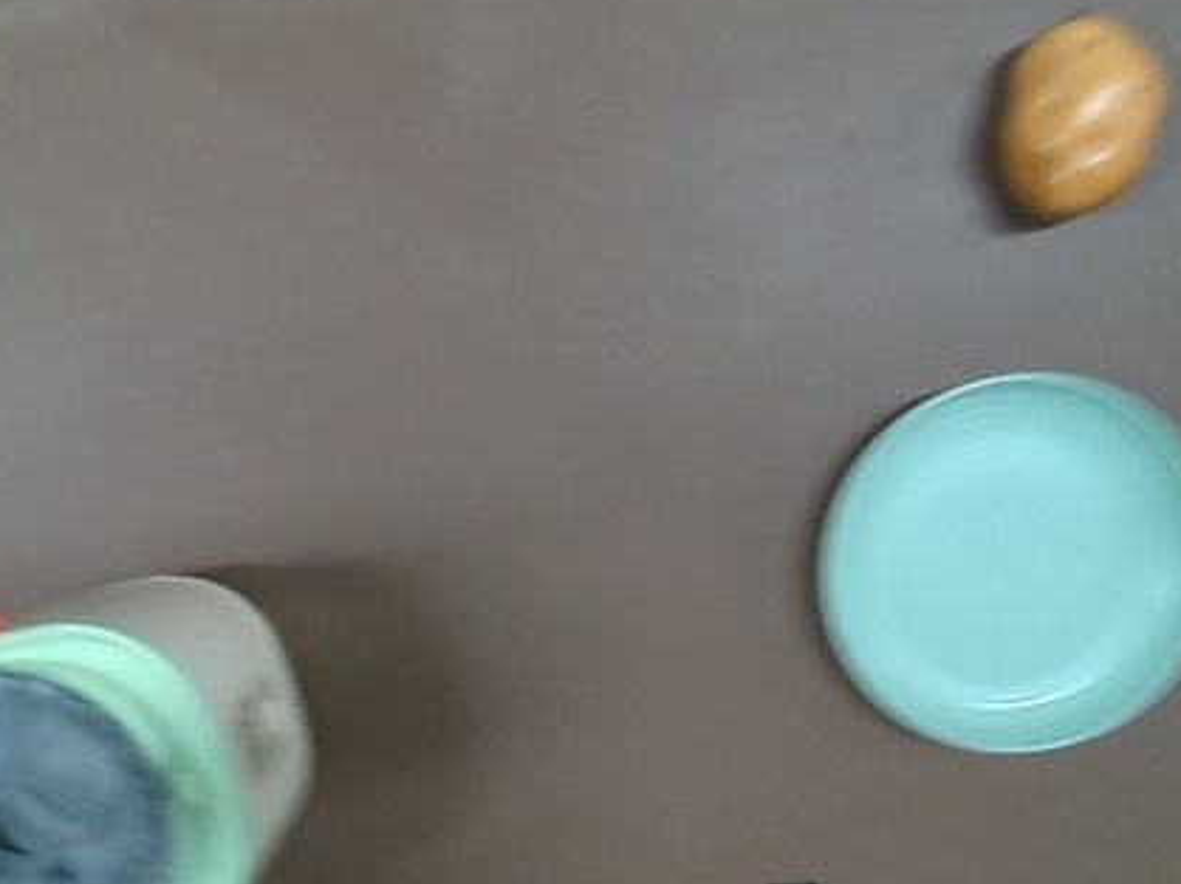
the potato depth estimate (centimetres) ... 49.8
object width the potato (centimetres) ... 7.0
